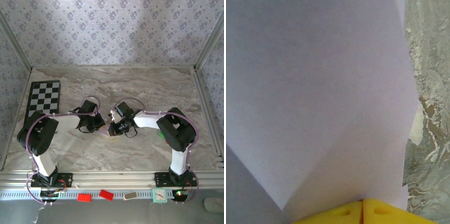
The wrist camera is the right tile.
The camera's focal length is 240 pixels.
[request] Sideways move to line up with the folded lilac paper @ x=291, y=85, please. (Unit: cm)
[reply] 1.7 centimetres to the left
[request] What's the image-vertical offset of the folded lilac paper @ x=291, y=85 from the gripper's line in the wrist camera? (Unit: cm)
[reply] 5.4 centimetres up
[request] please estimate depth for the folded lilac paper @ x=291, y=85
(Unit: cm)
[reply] about 5.9 centimetres
